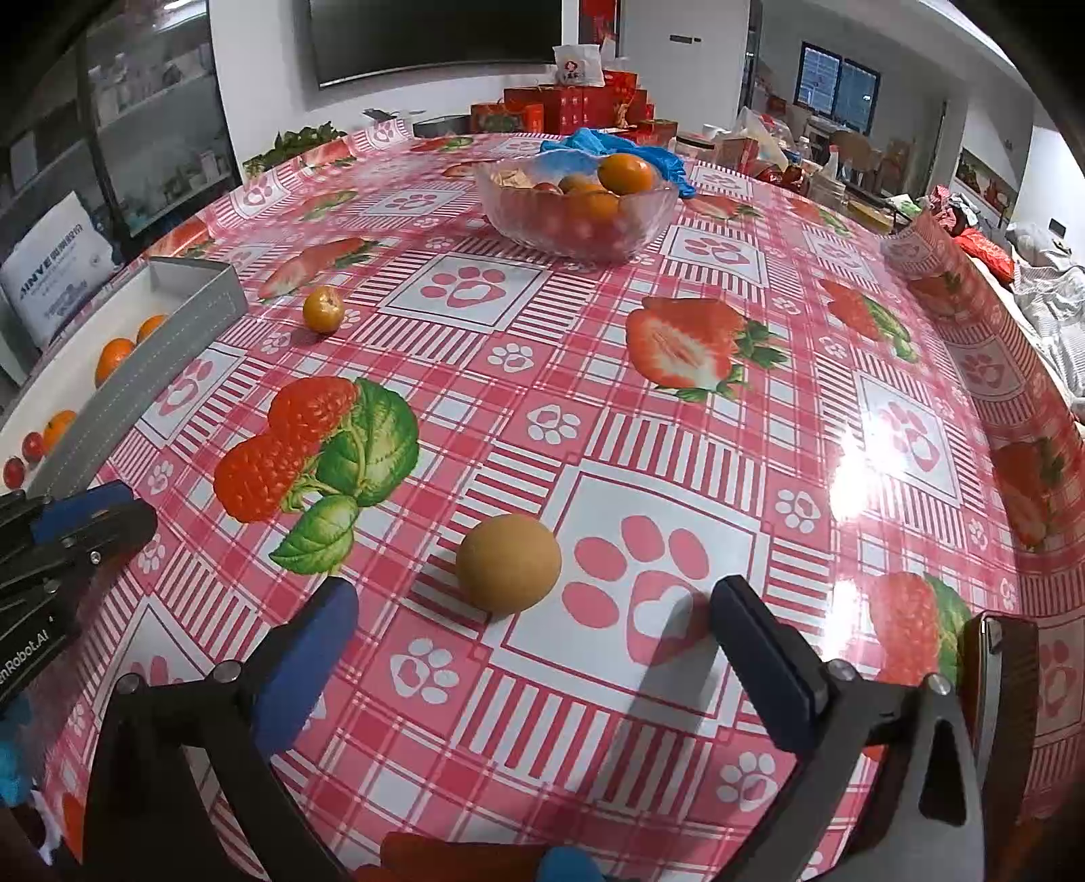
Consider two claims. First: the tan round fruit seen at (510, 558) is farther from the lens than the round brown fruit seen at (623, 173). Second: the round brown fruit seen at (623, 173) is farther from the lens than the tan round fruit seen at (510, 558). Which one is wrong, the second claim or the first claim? the first claim
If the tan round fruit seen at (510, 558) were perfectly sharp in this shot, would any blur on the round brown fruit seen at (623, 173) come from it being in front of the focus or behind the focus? behind the focus
